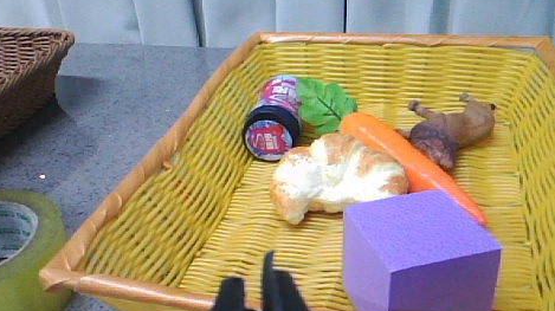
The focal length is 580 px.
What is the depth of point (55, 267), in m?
0.293
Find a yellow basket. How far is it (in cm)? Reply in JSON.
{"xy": [188, 221], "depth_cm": 40.5}
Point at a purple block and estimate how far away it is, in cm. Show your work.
Location: (420, 261)
Edge pixels: (343, 242), (498, 270)
Apparent size = √((498 − 343)² + (270 − 242)²) = 158 px
Physical size ≈ 8.1 cm
Depth = focal length × physical size / apparent size = 580 × 8.1 / 158 = 29.7 cm
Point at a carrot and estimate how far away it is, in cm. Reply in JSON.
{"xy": [375, 133], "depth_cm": 45.9}
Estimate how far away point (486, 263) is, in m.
0.290
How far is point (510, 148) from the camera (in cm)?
49.2
